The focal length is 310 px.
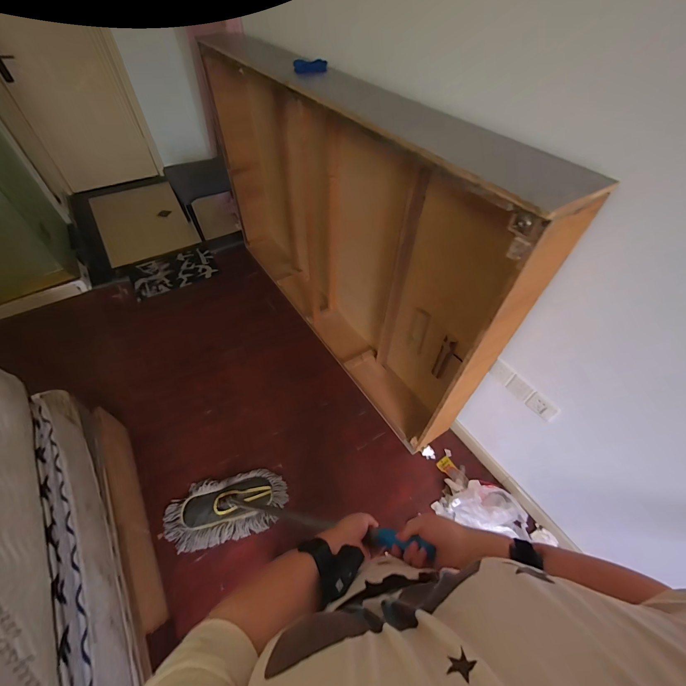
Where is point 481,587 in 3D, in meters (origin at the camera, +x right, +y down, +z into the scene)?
(0.116, 0.206, 0.265)

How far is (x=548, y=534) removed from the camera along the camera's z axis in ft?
4.372

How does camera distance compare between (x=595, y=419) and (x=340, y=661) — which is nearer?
(x=340, y=661)

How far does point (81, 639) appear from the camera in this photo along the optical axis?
651 mm

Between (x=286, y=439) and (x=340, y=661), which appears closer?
(x=340, y=661)

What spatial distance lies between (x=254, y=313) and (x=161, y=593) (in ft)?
5.004

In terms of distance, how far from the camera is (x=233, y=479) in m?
1.418

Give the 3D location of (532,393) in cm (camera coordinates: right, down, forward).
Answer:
(67.1, 17.8, 111.5)

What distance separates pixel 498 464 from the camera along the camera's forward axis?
1440 mm

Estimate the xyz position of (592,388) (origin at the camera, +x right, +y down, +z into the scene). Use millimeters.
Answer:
(736, 134, 929)

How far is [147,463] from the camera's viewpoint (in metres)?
1.424

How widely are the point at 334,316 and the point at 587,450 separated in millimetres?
1358

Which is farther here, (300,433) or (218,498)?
(300,433)

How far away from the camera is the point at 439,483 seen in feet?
4.735

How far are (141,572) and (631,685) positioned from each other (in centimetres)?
142.6

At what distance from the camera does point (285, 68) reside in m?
1.242

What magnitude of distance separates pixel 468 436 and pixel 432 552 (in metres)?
1.176

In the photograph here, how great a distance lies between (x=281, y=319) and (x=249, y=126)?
1.229 m

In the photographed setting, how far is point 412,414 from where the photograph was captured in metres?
1.634

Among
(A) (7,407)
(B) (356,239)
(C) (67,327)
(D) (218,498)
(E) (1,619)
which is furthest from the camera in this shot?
(C) (67,327)

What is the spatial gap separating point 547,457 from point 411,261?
934 mm

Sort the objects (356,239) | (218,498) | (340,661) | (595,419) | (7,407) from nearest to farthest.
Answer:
(340,661), (7,407), (595,419), (218,498), (356,239)

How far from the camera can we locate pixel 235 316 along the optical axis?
215.3 centimetres
